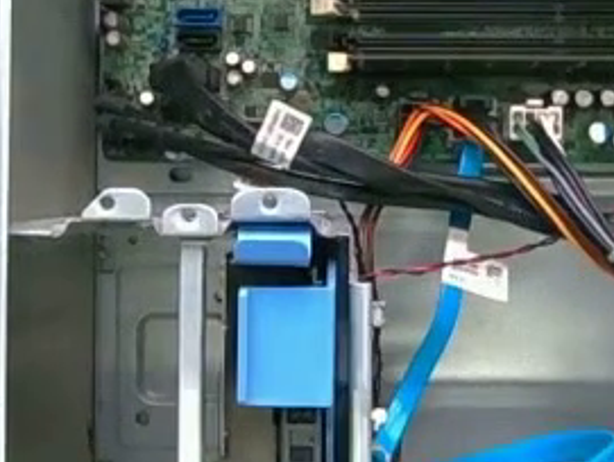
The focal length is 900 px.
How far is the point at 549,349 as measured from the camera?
0.36m

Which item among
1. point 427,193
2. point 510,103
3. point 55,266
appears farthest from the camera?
point 510,103

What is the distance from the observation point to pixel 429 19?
32.7 centimetres

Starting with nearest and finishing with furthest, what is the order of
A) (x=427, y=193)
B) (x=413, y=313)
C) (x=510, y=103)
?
(x=427, y=193) → (x=510, y=103) → (x=413, y=313)

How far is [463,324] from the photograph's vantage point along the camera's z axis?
356 millimetres

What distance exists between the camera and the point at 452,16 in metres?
0.33

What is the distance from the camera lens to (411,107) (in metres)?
0.31

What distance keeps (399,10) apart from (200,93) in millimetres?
90

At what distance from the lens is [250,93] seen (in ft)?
1.10

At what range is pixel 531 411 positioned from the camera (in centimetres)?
35.7

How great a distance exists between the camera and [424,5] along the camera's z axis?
32.6 cm

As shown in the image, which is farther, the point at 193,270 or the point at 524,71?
the point at 524,71

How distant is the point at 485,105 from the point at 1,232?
0.589ft

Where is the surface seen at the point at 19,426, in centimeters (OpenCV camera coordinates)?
(-8.3, 5.7, 26.6)

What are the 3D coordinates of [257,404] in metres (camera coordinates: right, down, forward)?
(-0.011, 0.038, 0.204)

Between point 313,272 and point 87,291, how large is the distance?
16.0 centimetres

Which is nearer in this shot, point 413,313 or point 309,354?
point 309,354

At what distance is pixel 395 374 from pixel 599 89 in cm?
13.4

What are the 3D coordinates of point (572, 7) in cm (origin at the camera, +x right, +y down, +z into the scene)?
(9.8, -8.2, 32.4)

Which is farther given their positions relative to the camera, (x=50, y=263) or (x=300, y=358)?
(x=50, y=263)

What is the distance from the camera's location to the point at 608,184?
0.34m

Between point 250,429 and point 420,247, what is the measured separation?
116mm

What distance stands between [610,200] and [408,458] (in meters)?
0.13
